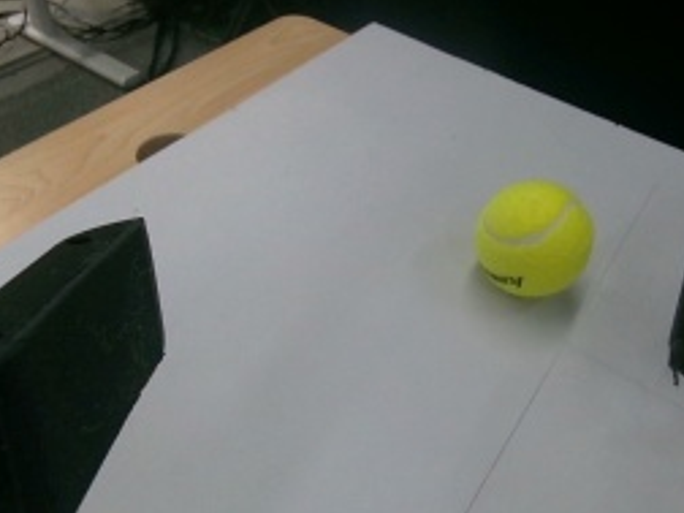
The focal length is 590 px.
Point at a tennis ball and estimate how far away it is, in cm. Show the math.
Pixel: (533, 226)
Edge pixels: (476, 238), (593, 238)
Apparent span = 593 − 476 = 117 px
True span ≈ 6.3 cm
Distance = focal length × true span ÷ apparent span = 590 × 6.3 ÷ 117 = 31.8 cm
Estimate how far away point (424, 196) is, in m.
0.410
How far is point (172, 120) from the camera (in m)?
0.471
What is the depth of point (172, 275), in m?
0.336
